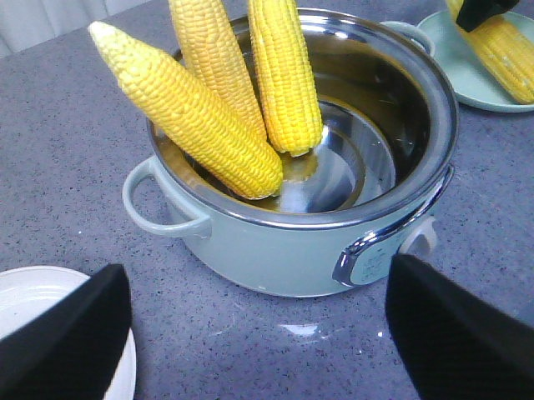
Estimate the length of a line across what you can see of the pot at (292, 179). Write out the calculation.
Physical span: about 25.0 cm
Edges: (194, 253), (440, 70)
Apparent span = sqrt((440 - 194)^2 + (253 - 70)^2) = 307 px
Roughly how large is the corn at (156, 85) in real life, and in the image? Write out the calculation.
Physical span: about 18.0 cm
Edges: (89, 28), (278, 189)
Apparent span = sqrt((278 - 89)^2 + (189 - 28)^2) = 248 px
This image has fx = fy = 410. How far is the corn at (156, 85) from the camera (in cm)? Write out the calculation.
Distance = focal length * physical span / apparent span = 410 * 18.0 / 248 = 29.8 cm
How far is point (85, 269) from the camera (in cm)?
39.3
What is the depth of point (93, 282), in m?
0.098
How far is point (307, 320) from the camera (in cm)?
36.0
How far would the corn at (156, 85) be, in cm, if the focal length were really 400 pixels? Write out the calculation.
Distance = focal length * physical span / apparent span = 400 * 18.0 / 248 = 29.0 cm
